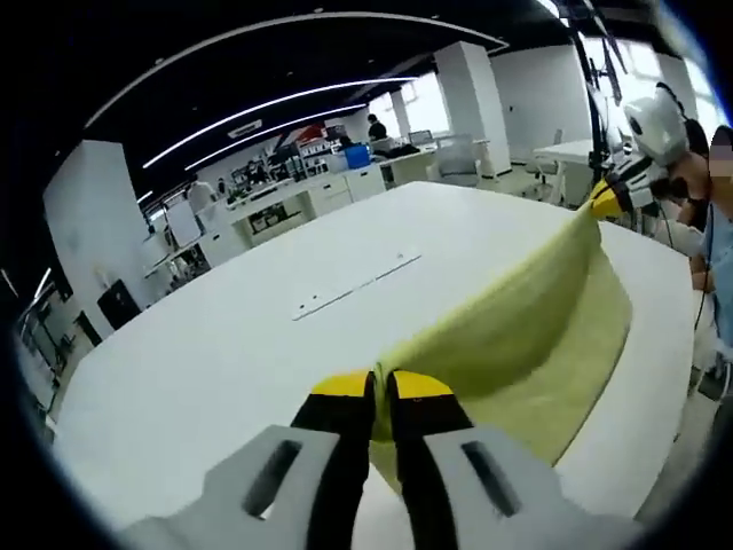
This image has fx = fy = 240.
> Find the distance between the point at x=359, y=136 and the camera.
600.2 centimeters.
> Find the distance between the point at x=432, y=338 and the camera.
12.9 centimeters.
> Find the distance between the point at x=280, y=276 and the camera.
58.8 centimeters.
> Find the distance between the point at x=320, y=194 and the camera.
222.2 centimeters.
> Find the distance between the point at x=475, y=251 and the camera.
46.4 centimeters.
